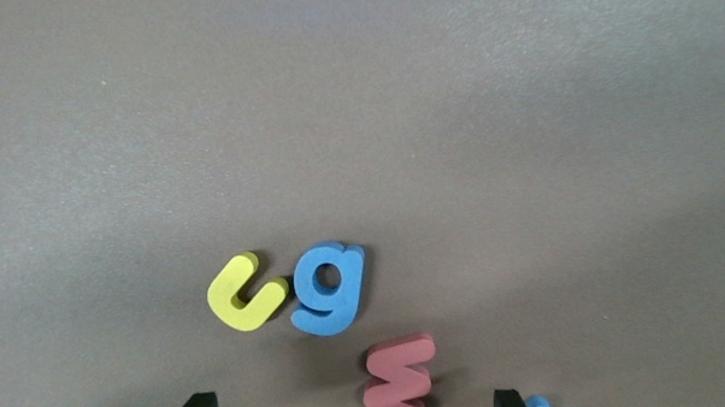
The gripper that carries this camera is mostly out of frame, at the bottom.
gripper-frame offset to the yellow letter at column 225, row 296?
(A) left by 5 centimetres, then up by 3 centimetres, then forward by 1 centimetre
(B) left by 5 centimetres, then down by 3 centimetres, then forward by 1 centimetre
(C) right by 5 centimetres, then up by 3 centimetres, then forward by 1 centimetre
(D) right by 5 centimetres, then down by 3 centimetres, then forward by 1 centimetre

A

